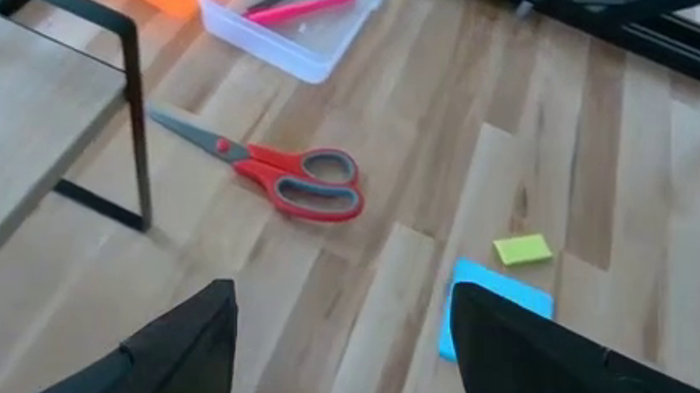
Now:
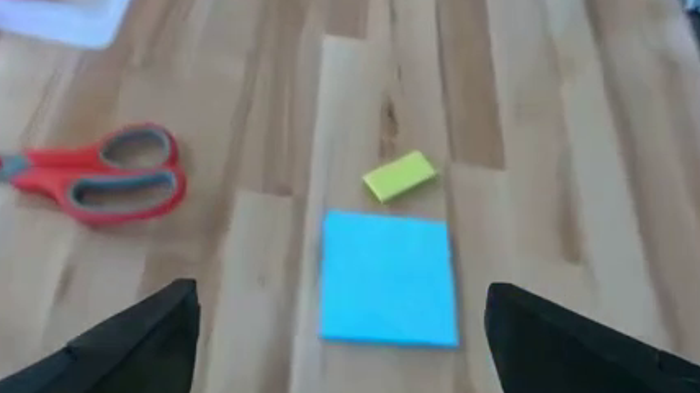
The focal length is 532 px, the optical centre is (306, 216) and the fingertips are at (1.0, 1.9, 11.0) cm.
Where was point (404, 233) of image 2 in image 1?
[518, 294]
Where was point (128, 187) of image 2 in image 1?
[318, 194]
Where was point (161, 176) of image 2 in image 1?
[343, 192]
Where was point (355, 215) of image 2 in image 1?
[481, 268]
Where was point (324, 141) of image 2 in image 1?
[468, 204]
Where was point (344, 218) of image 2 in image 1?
[472, 268]
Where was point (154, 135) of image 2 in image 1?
[343, 160]
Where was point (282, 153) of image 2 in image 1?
[433, 203]
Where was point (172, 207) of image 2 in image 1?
[348, 218]
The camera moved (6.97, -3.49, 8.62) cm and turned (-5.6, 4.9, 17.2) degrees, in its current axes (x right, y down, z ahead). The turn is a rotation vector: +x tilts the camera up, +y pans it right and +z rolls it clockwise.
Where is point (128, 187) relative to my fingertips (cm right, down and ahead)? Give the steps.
In image 1: (318, 194)
Lens distortion: small
With the camera's turn undone = (318, 194) rotated by (5.6, -4.9, -17.2) degrees = (258, 146)
Parallax in x = 258 - 128 = 130 px
Pixels from centre = 258 - 306 = -48 px
Depth = (focal length * move right - pixels from centre * move ahead) / parallax = (532 * 6.97 - (-48) * 8.62) / 130 = (3708.04 - (-413.76)) / 130 = 4121.8 / 130 = 31.7 cm
Right of the camera = (x - centre x) * depth / focal length = (128 - 306) * 31.7 / 532 = -10.6 cm
Down from the camera = (y - centre y) * depth / focal length = (187 - 216) * 31.7 / 532 = -1.7 cm
From the fingertips = (right, down, depth) - fingertips = (-10.6, -1.7, 31.7) - (1.0, 1.9, 11.0) = (-11.6, -3.6, 20.7) cm
Between the fingers? no
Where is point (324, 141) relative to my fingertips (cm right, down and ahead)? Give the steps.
In image 1: (468, 204)
Lens distortion: small
With the camera's turn undone = (468, 204) rotated by (5.6, -4.9, -17.2) degrees = (403, 113)
Parallax in x = 403 - 324 = 79 px
Pixels from centre = 403 - 306 = 97 px
Depth = (focal length * move right - pixels from centre * move ahead) / parallax = (532 * 6.97 - 97 * 8.62) / 79 = (3708.04 - 836.14) / 79 = 2871.9 / 79 = 36.4 cm
Right of the camera = (x - centre x) * depth / focal length = (324 - 306) * 36.4 / 532 = 1.2 cm
Down from the camera = (y - centre y) * depth / focal length = (141 - 216) * 36.4 / 532 = -5.1 cm
From the fingertips = (right, down, depth) - fingertips = (1.2, -5.1, 36.4) - (1.0, 1.9, 11.0) = (0.2, -7.0, 25.4) cm
Between the fingers? no
